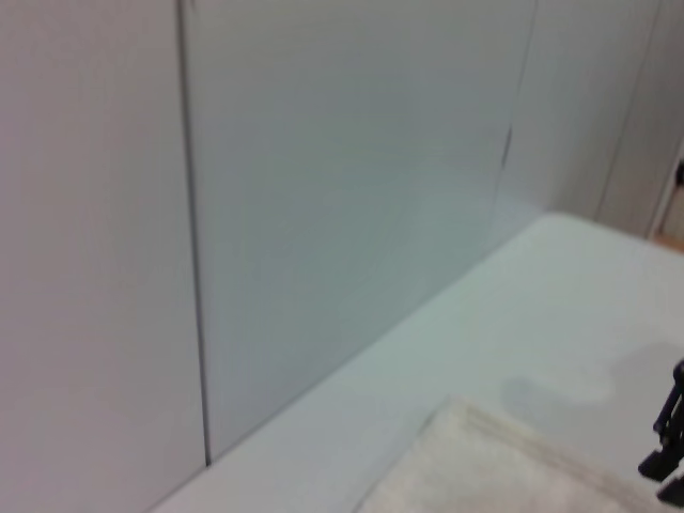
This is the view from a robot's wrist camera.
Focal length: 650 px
What's the range from the camera to the spot at (164,370)? Depth: 40.1 cm.
What's the range from the camera to the spot at (339,482)? The spot at (339,482) sits about 46.4 cm away.
Which of the spot at (586,331) or the spot at (182,286) is the shorter distance from the camera? I'd say the spot at (182,286).
how far past the spot at (591,464) is the spot at (643,362), depth-wise Around 11.1 cm, I think.
